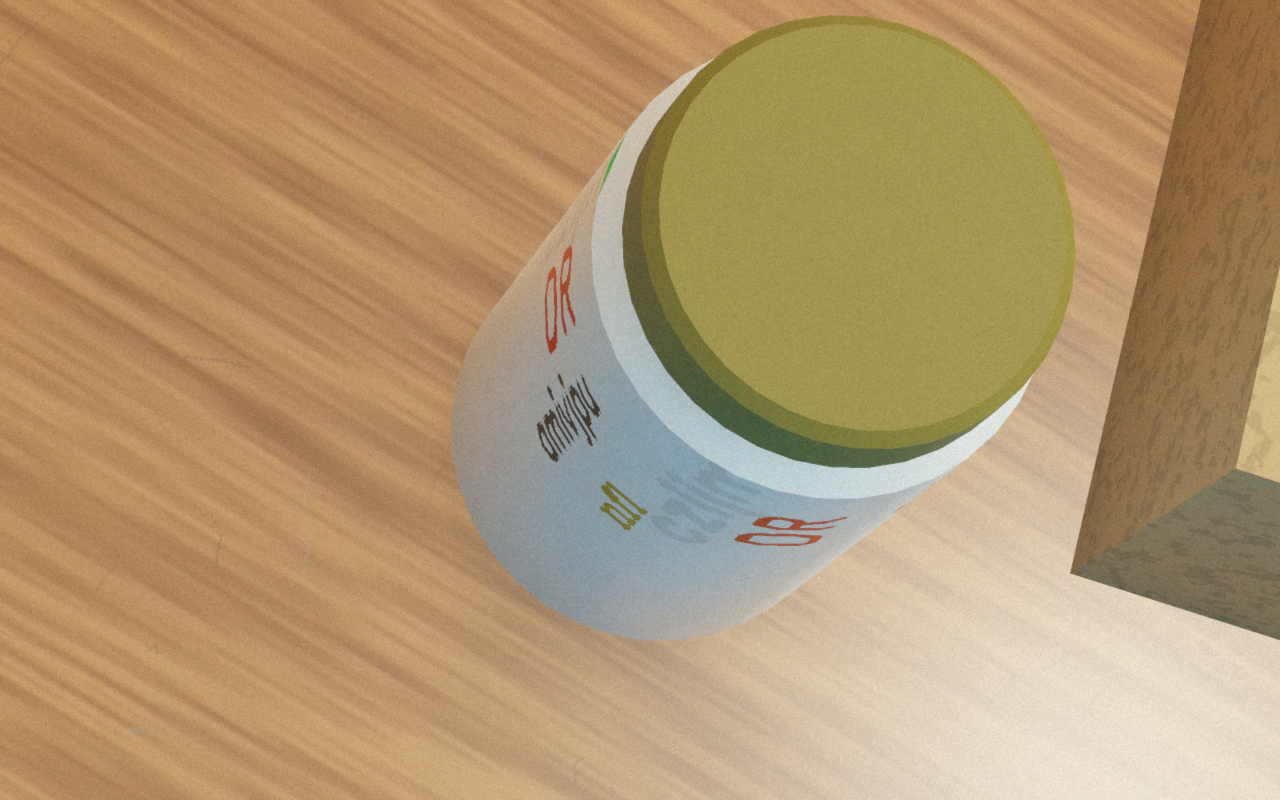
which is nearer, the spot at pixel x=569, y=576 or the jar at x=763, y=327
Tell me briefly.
The jar at x=763, y=327 is closer to the camera.
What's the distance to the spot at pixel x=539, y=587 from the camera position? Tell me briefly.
I'd estimate 666 millimetres.
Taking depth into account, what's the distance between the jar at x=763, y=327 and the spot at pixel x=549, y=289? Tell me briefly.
About 54 millimetres.
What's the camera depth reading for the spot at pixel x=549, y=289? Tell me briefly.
606 millimetres, roughly.
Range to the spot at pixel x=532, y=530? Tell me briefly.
Close to 648 millimetres.
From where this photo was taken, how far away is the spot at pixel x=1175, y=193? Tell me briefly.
Roughly 709 millimetres.
